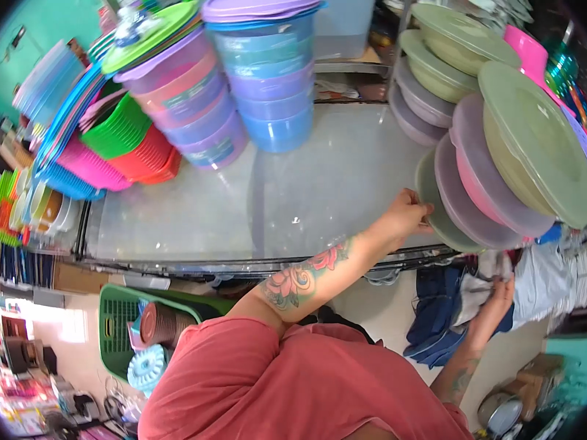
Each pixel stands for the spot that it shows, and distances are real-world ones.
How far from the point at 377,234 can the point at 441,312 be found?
1122 mm

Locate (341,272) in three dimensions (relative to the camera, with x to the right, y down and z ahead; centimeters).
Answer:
(6.9, 7.5, 31.4)

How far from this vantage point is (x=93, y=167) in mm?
362

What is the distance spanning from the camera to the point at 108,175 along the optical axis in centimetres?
40.8

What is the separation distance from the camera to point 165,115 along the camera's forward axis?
0.305m

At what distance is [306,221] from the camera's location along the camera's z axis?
0.692 metres

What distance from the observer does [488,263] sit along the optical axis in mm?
308

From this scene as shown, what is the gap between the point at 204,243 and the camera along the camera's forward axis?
59.5cm

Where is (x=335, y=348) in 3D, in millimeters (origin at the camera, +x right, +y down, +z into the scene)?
(59, 176, 270)

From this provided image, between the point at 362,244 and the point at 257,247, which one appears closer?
the point at 362,244

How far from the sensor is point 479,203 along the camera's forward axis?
0.709 ft

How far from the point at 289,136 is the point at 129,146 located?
34.6 centimetres

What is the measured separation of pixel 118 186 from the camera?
18.59 inches

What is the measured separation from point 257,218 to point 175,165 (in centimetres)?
25.4

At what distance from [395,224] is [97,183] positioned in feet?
2.266

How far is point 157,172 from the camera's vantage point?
452mm

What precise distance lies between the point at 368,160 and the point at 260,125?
0.417 metres

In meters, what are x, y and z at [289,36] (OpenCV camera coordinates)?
(-0.003, -0.245, 0.227)

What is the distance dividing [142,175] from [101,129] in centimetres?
20.4
